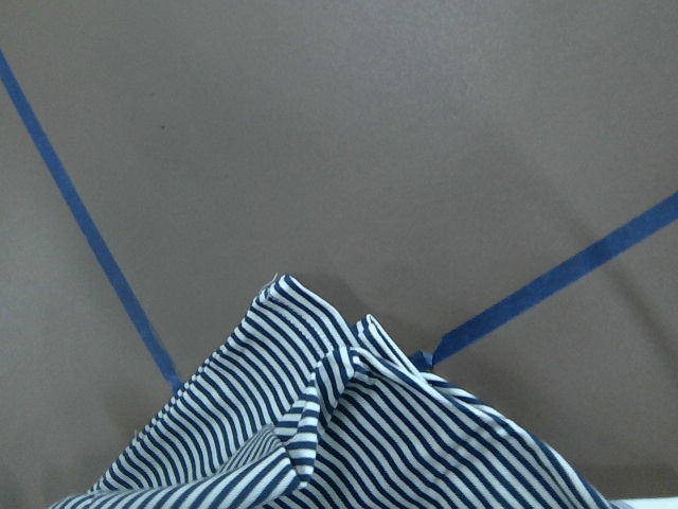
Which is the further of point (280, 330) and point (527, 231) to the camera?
point (280, 330)

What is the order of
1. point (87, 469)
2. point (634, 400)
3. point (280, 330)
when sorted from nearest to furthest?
point (634, 400), point (280, 330), point (87, 469)

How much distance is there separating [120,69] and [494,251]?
9.34 inches

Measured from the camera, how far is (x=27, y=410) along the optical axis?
300 mm

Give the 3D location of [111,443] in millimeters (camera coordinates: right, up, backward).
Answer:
(-132, -110, -283)

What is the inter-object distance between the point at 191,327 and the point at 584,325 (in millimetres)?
199

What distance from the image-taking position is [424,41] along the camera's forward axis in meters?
0.242

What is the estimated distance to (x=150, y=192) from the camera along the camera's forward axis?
282mm

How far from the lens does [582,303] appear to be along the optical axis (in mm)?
218

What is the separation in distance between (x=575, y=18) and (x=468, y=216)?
0.102 metres

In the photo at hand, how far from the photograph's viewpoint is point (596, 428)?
21.5cm

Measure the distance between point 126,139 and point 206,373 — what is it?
5.66 inches

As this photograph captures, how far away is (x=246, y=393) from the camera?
0.844 ft

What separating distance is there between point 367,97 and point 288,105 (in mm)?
43

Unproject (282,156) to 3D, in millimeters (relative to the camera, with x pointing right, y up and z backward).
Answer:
(-31, 51, -260)

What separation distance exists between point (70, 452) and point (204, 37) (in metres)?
0.254

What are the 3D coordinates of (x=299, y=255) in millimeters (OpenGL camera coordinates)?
(-21, -1, -256)

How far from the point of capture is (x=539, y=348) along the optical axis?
0.223m

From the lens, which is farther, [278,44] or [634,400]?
[278,44]

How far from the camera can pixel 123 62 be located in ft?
0.950

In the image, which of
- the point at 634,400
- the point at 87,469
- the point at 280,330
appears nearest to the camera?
the point at 634,400

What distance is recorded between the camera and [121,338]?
0.284m
